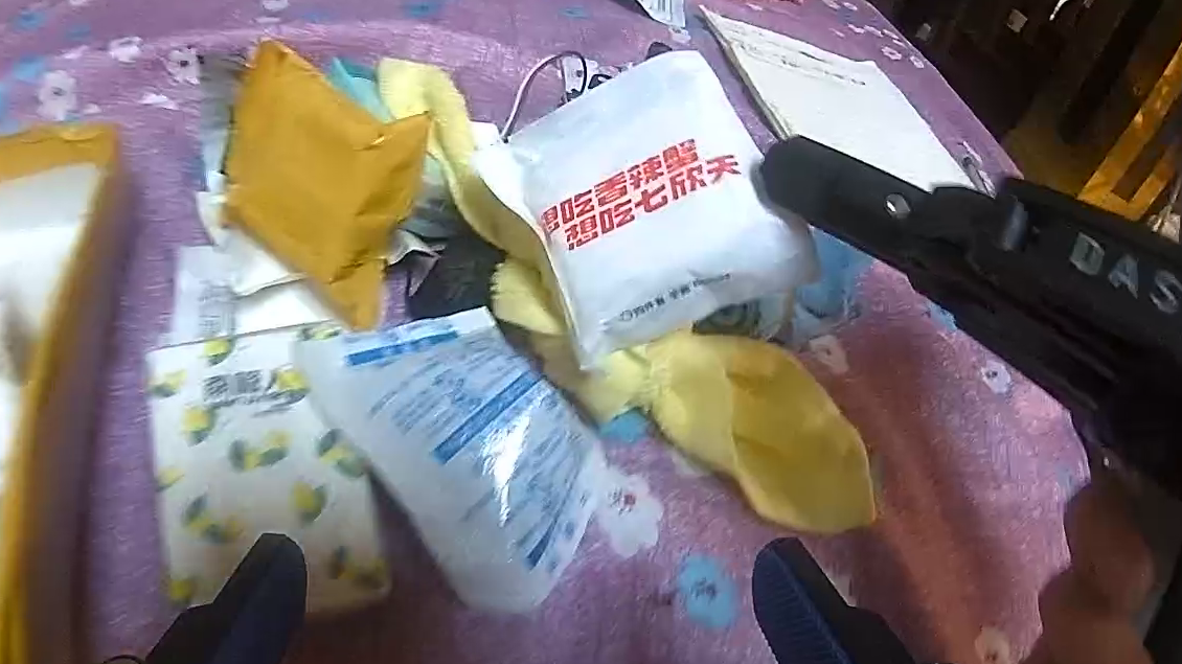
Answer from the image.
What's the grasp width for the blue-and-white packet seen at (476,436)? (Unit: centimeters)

roughly 4.7 cm

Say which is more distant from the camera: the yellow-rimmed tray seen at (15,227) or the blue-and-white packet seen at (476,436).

the yellow-rimmed tray

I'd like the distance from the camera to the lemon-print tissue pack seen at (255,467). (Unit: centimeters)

roughly 14.2 cm

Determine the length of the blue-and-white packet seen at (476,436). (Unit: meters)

roughly 0.079 m

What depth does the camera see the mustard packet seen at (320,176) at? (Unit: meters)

roughly 0.167 m

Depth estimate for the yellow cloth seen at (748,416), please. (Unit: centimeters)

roughly 19.5 cm

